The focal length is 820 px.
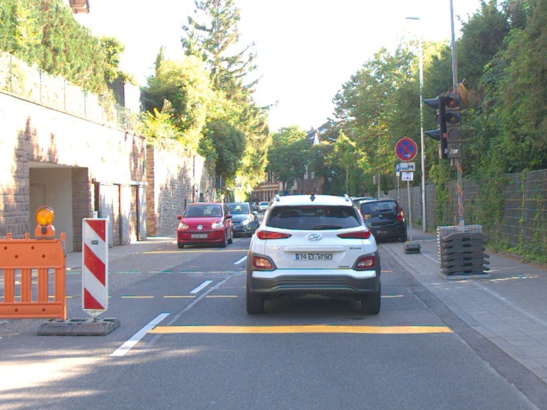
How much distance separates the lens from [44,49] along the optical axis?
80.8 feet

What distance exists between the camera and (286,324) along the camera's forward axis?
1027cm

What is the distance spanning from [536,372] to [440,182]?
2443 centimetres

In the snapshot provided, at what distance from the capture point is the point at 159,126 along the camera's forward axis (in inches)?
1437

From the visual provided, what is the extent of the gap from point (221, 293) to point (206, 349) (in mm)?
5258

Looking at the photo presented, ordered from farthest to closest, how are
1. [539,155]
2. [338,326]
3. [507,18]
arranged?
[507,18]
[539,155]
[338,326]

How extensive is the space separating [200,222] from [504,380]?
20.9 meters

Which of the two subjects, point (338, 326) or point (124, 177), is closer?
point (338, 326)

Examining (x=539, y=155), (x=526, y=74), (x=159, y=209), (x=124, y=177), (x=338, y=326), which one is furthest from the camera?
(x=159, y=209)

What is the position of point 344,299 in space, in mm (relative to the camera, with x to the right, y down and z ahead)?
(929, 1179, 10745)

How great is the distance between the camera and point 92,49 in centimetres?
2900

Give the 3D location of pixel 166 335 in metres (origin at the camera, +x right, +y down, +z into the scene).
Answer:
(-1.22, 1.42, 9.44)

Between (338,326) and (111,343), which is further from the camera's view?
(338,326)

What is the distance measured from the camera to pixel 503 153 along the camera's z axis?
69.6 ft

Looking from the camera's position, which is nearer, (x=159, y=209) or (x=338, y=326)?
(x=338, y=326)

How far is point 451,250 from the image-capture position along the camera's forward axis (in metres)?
14.8

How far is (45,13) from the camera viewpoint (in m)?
24.3

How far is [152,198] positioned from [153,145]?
83.8 inches

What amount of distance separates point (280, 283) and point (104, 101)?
23996 mm

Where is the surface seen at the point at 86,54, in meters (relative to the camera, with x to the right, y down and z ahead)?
(-6.42, -4.94, 28.46)

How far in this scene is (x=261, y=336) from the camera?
935 centimetres

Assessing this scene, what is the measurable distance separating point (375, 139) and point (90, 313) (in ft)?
199

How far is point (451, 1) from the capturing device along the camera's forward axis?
15.0 m
